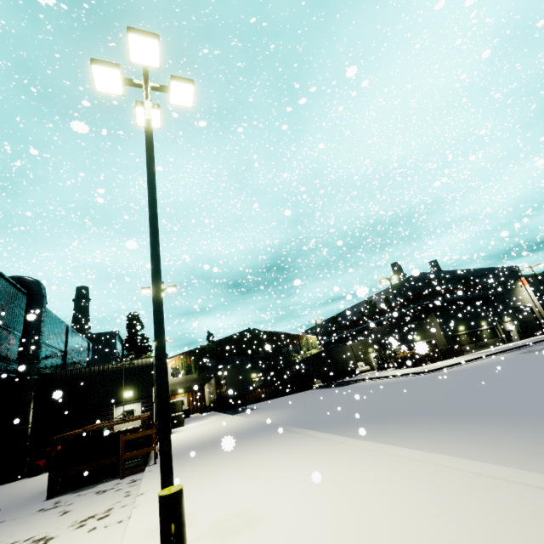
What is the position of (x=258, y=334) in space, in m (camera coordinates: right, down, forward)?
(-2.11, 10.00, 43.53)

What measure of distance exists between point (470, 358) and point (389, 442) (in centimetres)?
2408

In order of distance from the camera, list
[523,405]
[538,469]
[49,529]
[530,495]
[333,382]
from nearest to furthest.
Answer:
1. [530,495]
2. [538,469]
3. [49,529]
4. [523,405]
5. [333,382]

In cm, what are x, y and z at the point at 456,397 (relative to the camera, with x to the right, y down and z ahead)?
(755, 512, 1110)

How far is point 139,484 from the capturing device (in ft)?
26.4

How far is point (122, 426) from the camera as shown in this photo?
16859mm

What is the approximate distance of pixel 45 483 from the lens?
11.4 meters

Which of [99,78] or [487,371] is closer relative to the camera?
[99,78]

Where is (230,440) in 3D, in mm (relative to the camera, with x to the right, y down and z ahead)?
(-535, 2190, 3531)

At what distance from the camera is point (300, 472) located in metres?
5.75

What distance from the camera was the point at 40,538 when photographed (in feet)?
18.6

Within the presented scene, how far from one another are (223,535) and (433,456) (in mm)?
3806

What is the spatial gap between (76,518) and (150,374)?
41.5 feet

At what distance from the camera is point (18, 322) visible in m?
16.4

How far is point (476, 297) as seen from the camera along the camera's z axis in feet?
119

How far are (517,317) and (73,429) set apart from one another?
53.4 m

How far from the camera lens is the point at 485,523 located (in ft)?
9.72

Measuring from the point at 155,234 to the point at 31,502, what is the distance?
10261mm

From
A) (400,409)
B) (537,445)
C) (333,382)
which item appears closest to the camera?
(537,445)

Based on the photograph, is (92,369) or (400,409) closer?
(400,409)

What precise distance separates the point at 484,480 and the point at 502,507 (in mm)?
723

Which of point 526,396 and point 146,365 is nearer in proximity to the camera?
point 526,396

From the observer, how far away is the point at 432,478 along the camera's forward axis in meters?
4.20
